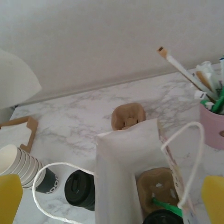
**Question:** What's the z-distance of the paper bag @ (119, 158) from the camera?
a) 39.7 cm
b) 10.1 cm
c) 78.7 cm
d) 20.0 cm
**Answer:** a) 39.7 cm

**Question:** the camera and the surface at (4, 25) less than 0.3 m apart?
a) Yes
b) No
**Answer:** b) No

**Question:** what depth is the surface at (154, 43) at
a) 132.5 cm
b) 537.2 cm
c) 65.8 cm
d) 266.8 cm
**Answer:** c) 65.8 cm

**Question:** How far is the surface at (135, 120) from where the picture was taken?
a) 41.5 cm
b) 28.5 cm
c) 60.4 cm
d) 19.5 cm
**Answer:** c) 60.4 cm

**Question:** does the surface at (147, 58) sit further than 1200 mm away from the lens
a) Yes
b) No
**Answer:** b) No

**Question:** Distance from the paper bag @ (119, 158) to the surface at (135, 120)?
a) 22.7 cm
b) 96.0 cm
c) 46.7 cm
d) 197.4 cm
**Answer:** a) 22.7 cm

